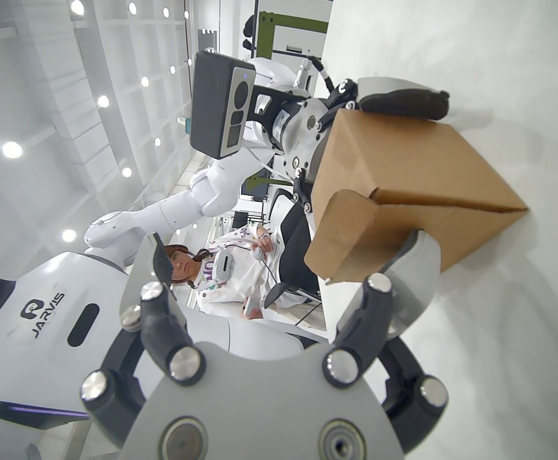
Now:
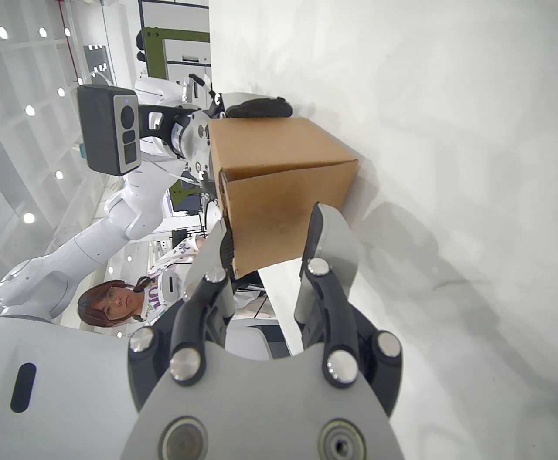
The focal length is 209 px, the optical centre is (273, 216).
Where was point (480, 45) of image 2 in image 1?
out of view
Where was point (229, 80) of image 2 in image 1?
[345, 70]
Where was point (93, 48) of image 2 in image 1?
[206, 32]
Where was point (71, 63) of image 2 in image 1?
[185, 44]
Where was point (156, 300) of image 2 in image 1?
[209, 274]
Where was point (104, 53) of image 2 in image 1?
[214, 38]
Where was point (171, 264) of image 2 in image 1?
[230, 244]
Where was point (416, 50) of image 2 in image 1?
out of view
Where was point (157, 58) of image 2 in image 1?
[266, 45]
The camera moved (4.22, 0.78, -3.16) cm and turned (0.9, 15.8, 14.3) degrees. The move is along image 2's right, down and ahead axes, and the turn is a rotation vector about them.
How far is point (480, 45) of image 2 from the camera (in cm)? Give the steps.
Same point in image 1: out of view, so can't triangulate
Estimated depth ~ 6.4 cm
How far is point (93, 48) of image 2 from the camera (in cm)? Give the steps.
Same point in image 1: (206, 32)
Lens distortion: too large to triangulate
Estimated depth ~ 496.3 cm
